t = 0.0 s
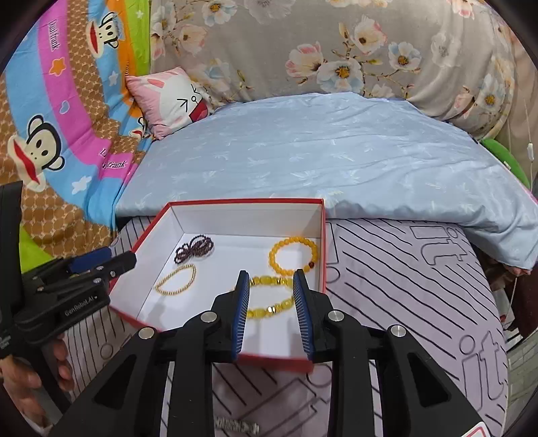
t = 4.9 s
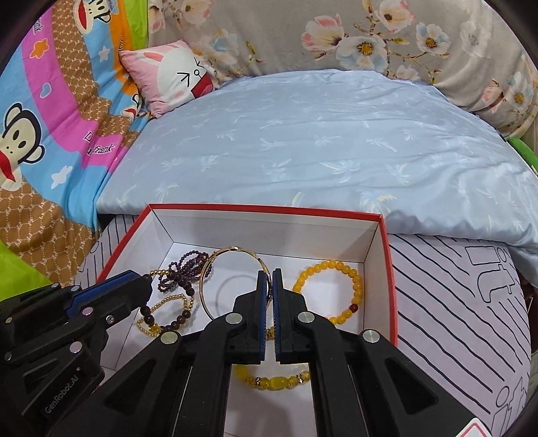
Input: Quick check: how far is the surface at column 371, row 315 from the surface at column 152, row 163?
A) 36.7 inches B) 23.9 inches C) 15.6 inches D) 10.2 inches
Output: C
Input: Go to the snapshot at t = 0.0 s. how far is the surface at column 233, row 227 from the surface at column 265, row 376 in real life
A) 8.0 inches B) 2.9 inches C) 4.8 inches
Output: A
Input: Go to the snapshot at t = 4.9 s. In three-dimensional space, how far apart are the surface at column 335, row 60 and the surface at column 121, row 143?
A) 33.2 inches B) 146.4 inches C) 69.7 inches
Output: A
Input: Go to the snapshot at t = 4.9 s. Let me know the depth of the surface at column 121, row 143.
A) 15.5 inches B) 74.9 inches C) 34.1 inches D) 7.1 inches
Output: A
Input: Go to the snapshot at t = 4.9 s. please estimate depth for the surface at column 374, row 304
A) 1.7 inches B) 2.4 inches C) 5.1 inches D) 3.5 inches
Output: C
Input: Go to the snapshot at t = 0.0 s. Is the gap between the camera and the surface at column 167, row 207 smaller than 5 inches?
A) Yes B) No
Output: B
